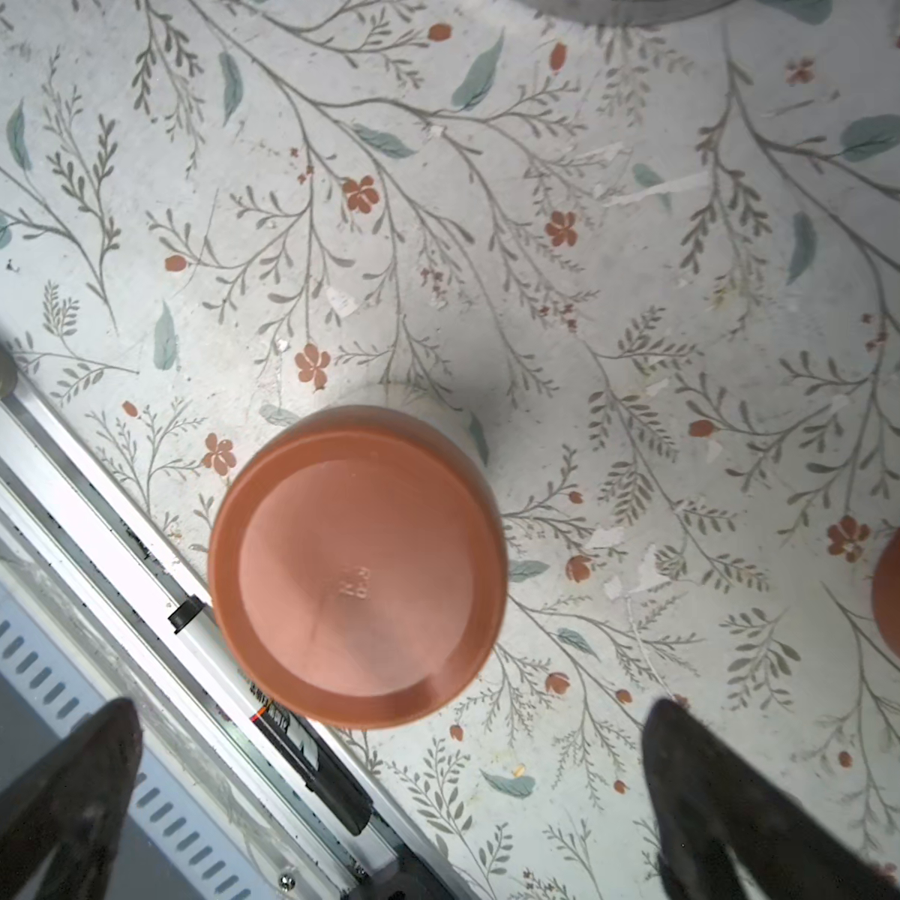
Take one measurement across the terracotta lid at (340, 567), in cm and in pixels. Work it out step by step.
Actual size: about 7.6 cm
Endpoints: (210, 567), (505, 567)
Apparent size = 505 - 210 = 295 px
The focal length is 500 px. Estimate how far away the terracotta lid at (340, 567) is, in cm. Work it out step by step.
Depth = focal length * actual size / apparent size = 500 * 7.6 / 295 = 12.9 cm
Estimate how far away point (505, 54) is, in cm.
20.8
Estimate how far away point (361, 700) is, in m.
0.13
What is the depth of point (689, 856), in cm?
8.2
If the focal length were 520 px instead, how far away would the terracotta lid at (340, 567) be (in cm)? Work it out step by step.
Depth = focal length * actual size / apparent size = 520 * 7.6 / 295 = 13.4 cm
